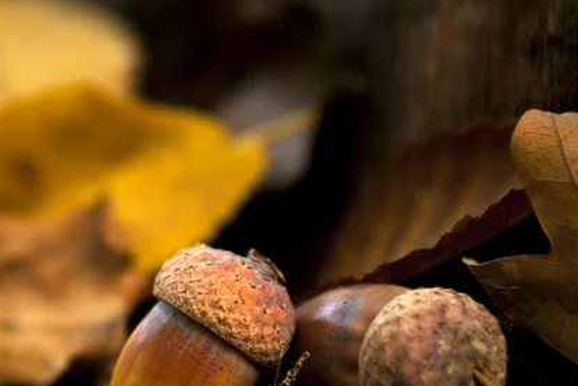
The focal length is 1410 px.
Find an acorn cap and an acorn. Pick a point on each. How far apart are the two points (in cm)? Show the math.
Acorn cap: pixel (231, 299), depth ≈ 15.0 cm
Acorn: pixel (196, 350), depth ≈ 15.2 cm
Difference in the image plane ≈ 0.7 cm
Depth difference = 15.2 − 15.0 = 0.2 cm
Total distance = √(difference in the image plane² + depth difference²) = √(0.7² + 0.2²) = 0.7 cm
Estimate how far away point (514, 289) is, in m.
0.145
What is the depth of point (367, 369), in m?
0.144
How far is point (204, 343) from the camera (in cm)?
15.2
